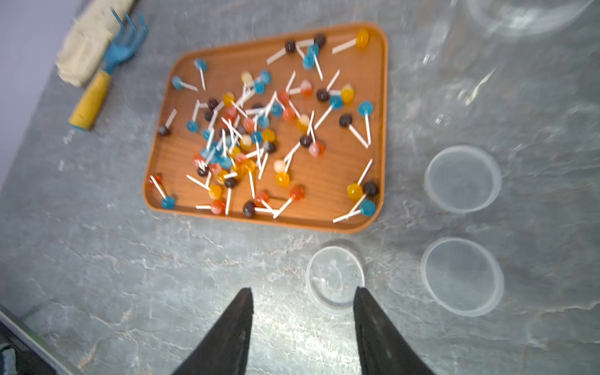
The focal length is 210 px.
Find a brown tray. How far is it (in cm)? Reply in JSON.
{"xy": [323, 175], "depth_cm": 22.8}
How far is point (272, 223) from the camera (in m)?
0.224
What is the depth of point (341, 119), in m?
0.227
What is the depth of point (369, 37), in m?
0.246
